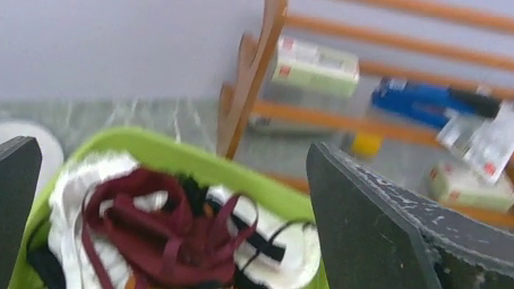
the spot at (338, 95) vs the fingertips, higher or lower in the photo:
higher
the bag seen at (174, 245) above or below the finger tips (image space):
below
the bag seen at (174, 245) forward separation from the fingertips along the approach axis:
81 mm
